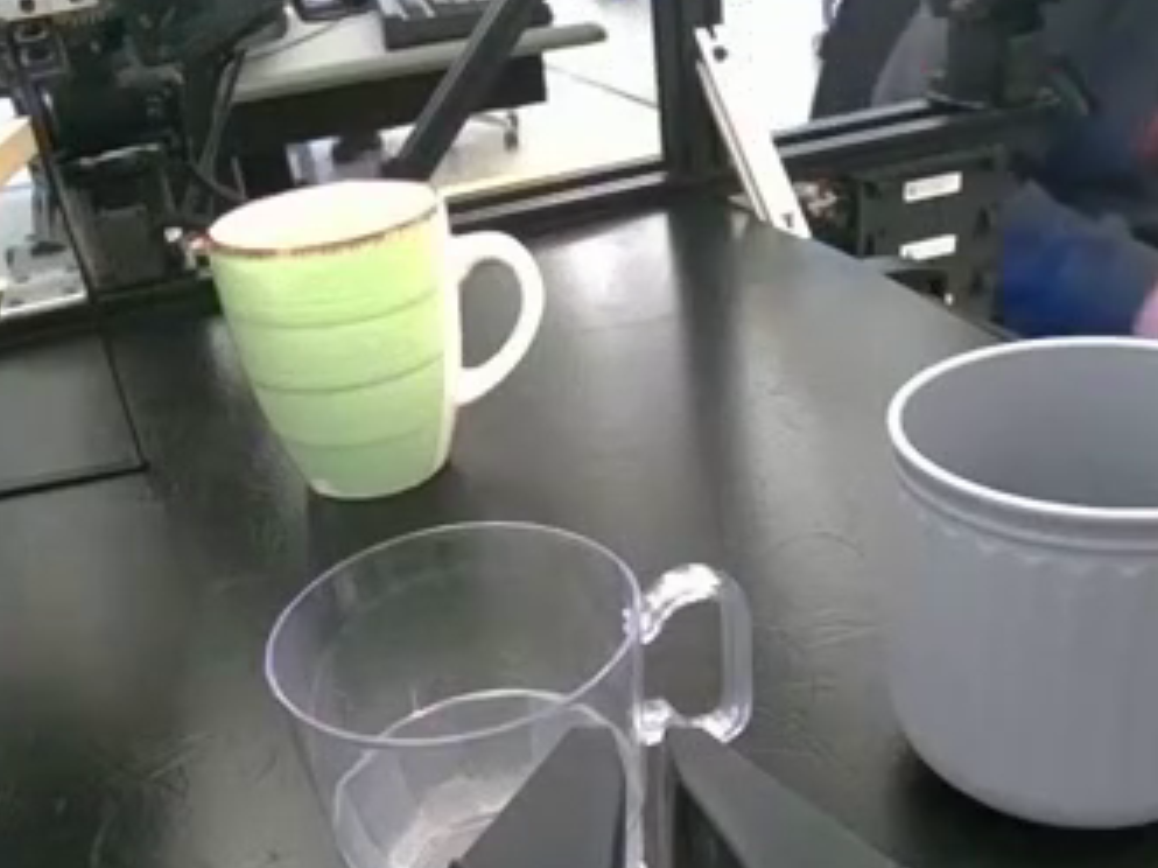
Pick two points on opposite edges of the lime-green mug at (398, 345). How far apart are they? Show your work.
True size ≈ 11.3 cm
Edges: (344, 183), (440, 468)
Apparent size = √((440 - 344)² + (468 - 183)²) = 301 px
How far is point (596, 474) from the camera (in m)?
0.426
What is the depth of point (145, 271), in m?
0.685
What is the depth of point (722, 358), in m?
0.503
